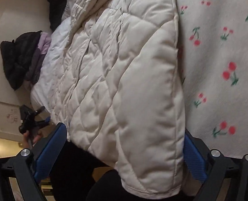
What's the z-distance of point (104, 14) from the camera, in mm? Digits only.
296
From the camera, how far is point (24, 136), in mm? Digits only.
492
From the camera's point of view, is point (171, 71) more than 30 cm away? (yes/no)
no
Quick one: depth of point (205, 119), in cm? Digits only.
9.8
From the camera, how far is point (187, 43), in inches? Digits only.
4.6
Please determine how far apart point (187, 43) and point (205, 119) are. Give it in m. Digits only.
0.074
